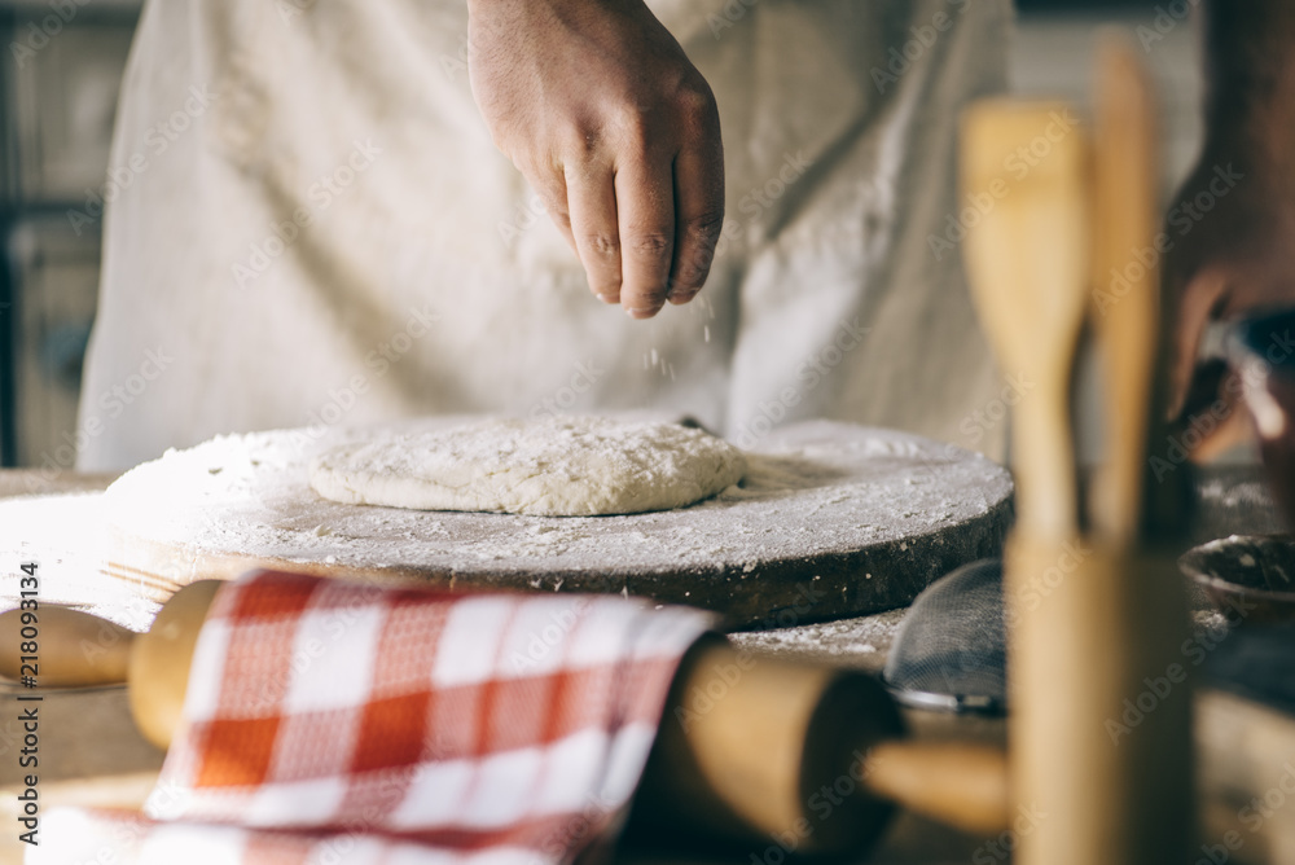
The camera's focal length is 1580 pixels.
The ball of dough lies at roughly 0.704 m from the camera.
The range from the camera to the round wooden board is 0.610 m.
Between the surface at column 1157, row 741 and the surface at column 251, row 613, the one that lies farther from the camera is the surface at column 251, row 613.
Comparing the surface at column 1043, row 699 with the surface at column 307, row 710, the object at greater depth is the surface at column 307, row 710.
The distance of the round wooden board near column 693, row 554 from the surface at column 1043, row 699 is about 0.262 m.
